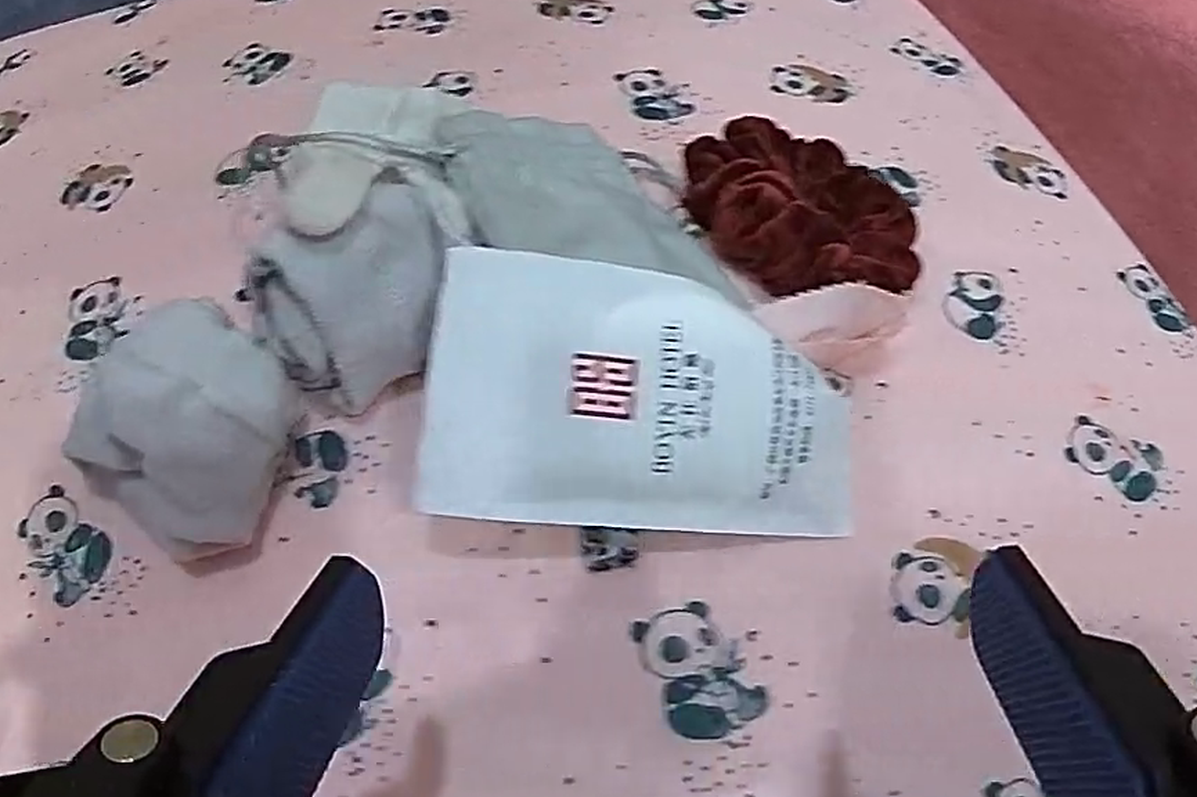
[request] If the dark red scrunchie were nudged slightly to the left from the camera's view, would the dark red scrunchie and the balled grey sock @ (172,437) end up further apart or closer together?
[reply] closer together
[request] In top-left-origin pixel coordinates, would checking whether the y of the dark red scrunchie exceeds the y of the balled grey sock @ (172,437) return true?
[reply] no
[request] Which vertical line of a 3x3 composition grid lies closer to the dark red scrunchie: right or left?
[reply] right
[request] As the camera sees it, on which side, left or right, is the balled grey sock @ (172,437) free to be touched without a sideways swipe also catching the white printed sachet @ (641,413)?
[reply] left
